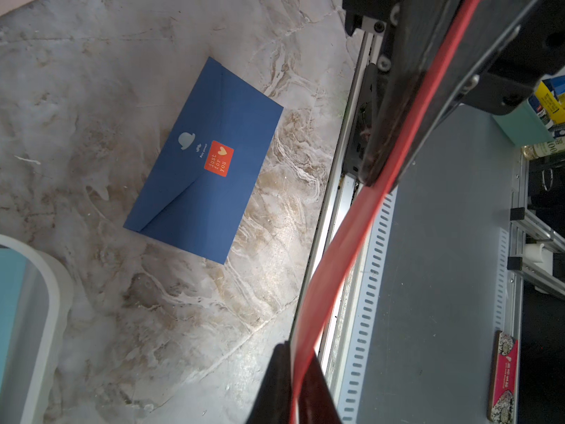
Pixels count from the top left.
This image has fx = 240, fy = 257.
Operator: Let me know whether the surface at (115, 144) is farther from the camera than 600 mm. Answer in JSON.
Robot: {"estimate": false}
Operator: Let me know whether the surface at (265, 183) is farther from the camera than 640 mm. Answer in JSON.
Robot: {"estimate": false}
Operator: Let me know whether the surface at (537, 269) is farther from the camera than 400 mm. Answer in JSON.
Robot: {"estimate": true}
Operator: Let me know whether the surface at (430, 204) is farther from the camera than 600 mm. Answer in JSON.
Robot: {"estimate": false}
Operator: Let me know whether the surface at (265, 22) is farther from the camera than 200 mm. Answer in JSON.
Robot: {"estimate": true}
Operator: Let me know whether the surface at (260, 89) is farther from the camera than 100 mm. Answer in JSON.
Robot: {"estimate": true}
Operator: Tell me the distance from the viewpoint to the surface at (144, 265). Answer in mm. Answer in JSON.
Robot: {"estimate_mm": 254}
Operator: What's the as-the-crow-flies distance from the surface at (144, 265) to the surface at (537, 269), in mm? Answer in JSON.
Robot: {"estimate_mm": 835}
